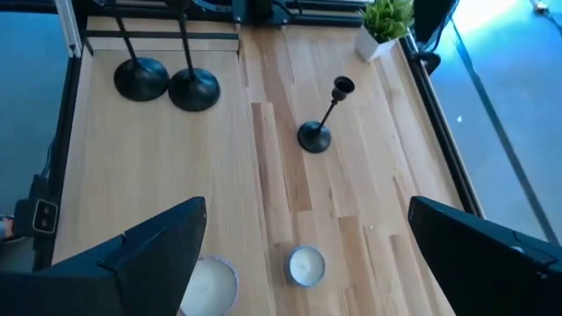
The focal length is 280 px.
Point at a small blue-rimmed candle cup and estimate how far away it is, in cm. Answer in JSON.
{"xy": [305, 262], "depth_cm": 45.4}
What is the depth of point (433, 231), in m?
0.092
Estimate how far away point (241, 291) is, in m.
0.309
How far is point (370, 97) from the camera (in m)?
0.648
